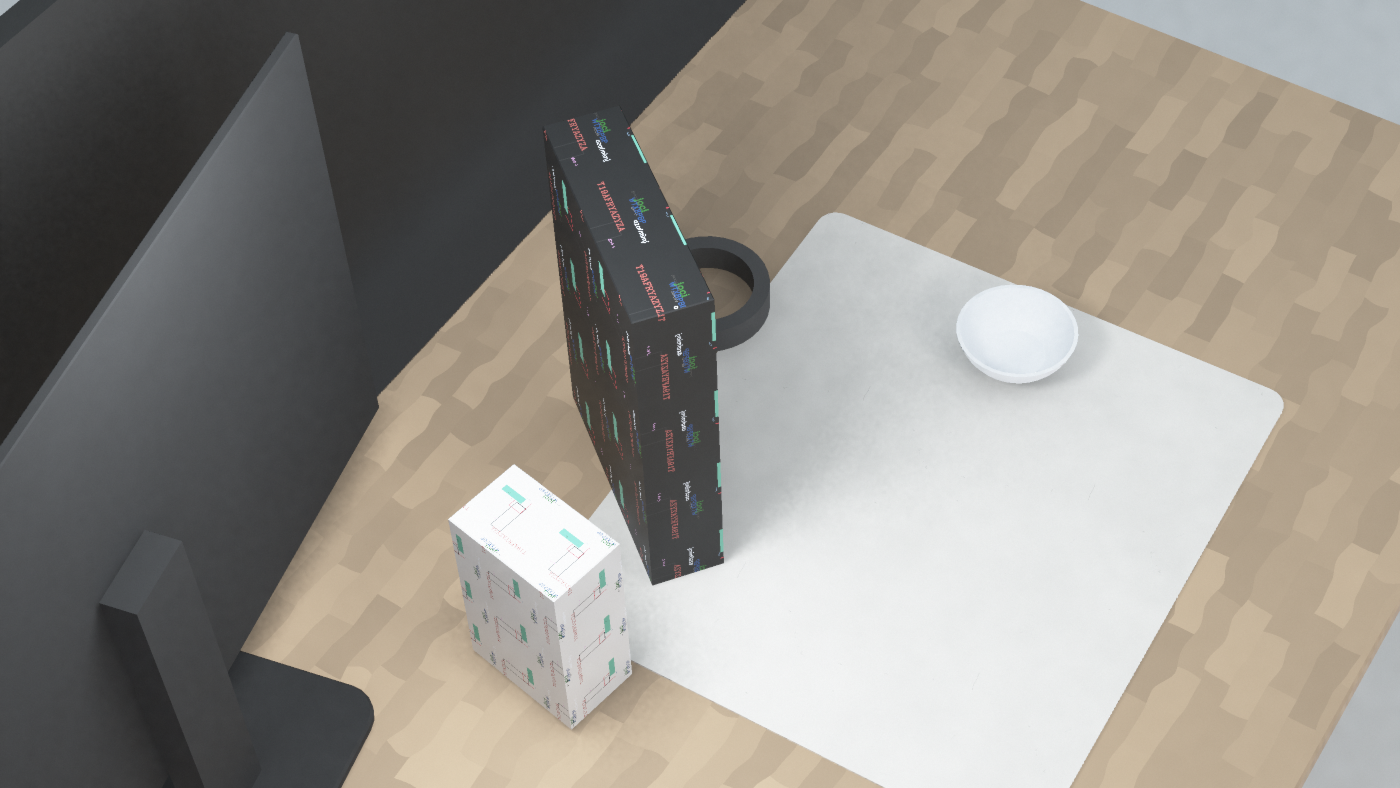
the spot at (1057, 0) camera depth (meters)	2.07
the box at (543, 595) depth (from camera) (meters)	1.50
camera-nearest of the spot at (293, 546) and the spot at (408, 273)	spot at (293, 546)
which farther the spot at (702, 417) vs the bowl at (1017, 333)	bowl at (1017, 333)
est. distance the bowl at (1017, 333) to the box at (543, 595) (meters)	0.51
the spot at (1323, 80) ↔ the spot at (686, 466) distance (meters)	1.60
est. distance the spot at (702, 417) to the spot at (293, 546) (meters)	0.30
